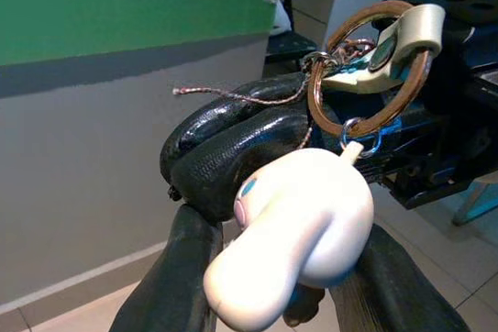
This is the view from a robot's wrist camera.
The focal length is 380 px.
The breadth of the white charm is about 0.037 m.
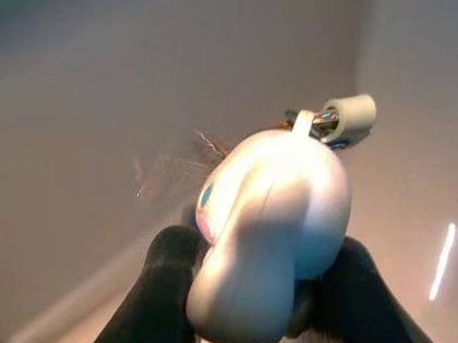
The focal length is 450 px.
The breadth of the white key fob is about 0.025 m.
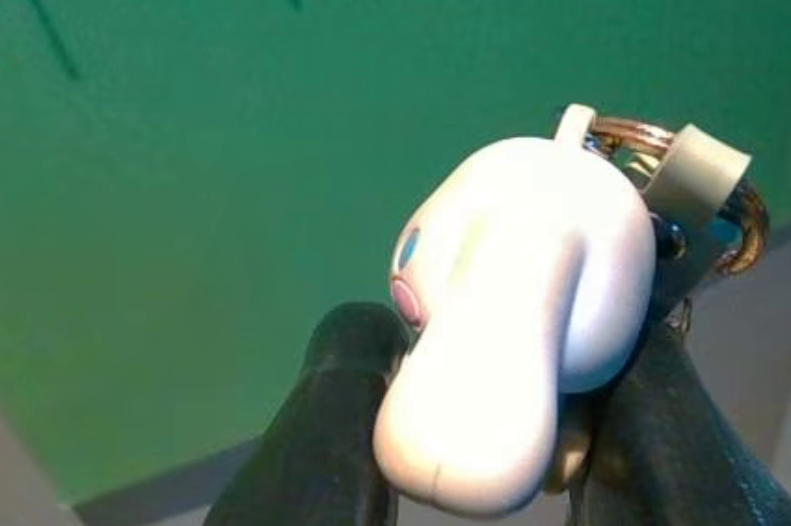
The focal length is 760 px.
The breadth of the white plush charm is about 0.027 m.
